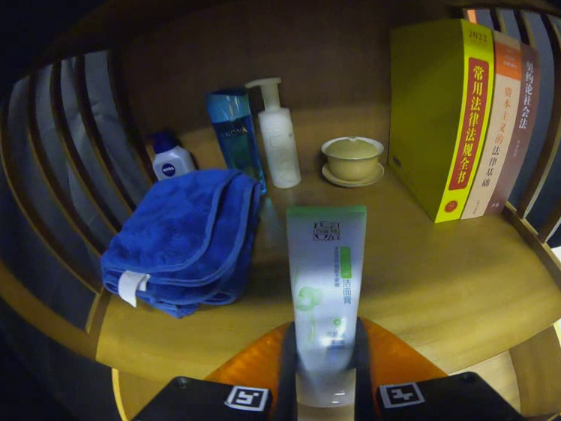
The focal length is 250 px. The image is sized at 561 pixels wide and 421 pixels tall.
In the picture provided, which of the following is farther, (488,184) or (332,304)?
(488,184)

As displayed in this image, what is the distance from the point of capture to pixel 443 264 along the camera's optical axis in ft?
0.641

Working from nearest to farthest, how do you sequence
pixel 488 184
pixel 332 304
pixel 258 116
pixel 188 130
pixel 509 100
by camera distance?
pixel 332 304 < pixel 509 100 < pixel 488 184 < pixel 258 116 < pixel 188 130

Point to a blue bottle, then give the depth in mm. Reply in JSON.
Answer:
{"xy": [234, 136], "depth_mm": 288}

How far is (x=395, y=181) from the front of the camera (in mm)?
331

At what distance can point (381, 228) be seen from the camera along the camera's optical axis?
259 millimetres

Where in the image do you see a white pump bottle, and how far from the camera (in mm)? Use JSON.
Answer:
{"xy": [277, 136], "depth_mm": 314}

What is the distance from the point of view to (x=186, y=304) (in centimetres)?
18.2

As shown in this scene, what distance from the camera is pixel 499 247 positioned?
0.188 m

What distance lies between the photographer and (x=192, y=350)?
0.574ft

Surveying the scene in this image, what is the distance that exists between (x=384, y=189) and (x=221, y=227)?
227 millimetres

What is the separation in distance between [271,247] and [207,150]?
21.7 centimetres

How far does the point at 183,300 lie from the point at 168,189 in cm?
14.8

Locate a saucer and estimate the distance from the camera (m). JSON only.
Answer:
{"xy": [353, 184], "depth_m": 0.321}

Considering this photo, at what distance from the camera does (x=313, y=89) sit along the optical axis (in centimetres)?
30.2

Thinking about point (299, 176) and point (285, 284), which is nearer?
point (285, 284)

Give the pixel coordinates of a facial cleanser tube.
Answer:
[322, 278]

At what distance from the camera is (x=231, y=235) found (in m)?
0.221

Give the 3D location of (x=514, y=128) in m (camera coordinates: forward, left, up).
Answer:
(0.152, -0.233, 0.109)

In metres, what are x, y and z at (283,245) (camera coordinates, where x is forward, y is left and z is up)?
(0.266, -0.003, -0.043)

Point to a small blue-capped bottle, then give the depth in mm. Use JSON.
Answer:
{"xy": [170, 156], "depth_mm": 335}

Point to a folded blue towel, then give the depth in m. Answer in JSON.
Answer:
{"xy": [185, 237], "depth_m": 0.210}

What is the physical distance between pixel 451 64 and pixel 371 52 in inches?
5.90
